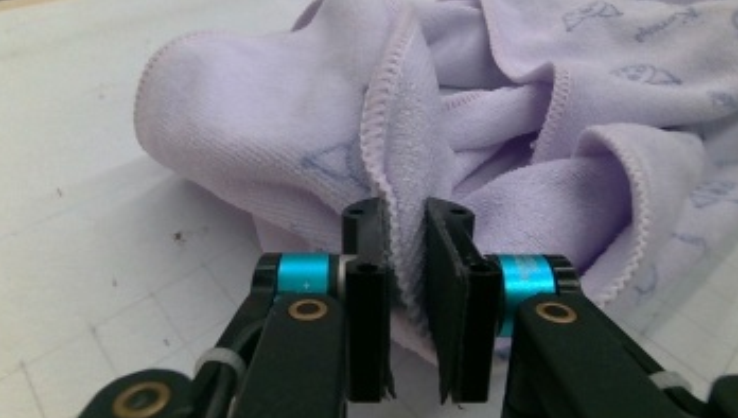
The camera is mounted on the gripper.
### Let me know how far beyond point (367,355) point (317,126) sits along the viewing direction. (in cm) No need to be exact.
6

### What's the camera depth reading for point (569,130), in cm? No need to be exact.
18

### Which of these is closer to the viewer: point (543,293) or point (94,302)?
point (543,293)

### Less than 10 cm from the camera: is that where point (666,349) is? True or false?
False.

